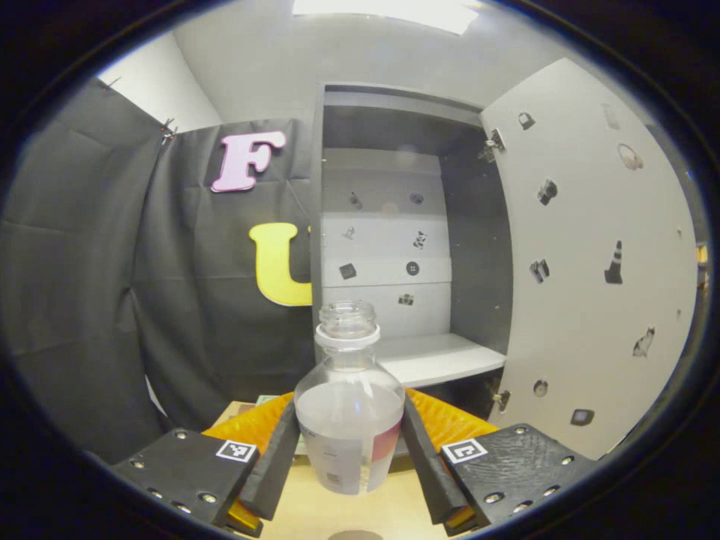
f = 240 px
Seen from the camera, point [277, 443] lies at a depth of 3.0 inches.
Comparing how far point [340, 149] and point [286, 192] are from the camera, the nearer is point [340, 149].
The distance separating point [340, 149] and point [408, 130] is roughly 9.9 inches.
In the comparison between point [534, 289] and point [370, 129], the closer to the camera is point [534, 289].
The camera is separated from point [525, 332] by 14.2 inches.
